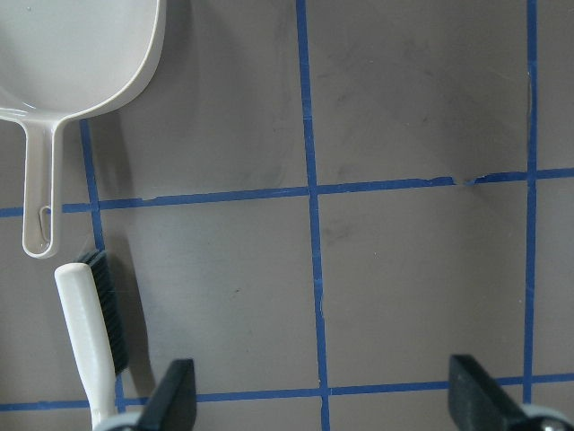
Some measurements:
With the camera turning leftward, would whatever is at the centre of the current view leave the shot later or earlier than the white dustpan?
earlier
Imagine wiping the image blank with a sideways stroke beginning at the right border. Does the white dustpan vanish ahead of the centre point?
no
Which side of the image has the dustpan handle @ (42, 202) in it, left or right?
left
